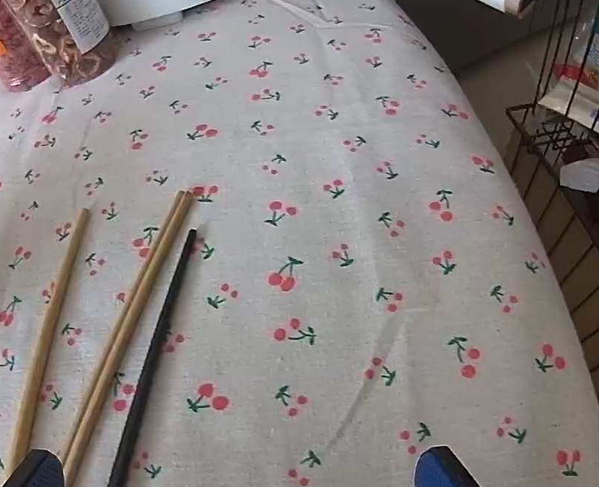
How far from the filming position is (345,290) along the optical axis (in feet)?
0.65

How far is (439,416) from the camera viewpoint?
0.541ft

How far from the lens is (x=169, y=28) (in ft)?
1.07

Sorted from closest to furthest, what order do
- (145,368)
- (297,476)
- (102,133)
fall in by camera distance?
(297,476) < (145,368) < (102,133)

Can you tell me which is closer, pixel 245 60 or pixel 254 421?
pixel 254 421

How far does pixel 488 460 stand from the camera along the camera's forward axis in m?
0.15

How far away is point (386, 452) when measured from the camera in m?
0.16

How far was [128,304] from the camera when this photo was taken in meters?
0.20

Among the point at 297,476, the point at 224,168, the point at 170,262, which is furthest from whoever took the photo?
the point at 224,168

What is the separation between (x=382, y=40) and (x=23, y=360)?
30.0 cm

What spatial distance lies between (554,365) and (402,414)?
0.240 ft

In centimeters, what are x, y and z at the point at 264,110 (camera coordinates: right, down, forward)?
(-1.9, -8.0, 26.4)

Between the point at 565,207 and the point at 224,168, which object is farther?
the point at 565,207

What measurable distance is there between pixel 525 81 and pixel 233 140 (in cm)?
69.7

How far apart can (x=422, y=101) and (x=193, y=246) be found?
0.16m

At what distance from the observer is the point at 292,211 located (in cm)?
22.4

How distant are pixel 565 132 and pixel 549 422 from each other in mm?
283

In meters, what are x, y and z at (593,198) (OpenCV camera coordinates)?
(0.250, -0.049, 0.328)

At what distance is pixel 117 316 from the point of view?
0.656 feet

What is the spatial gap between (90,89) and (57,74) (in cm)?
3.4

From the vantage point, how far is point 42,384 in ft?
0.60

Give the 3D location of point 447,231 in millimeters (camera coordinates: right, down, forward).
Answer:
(71, -8, 211)

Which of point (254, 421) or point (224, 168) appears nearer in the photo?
point (254, 421)
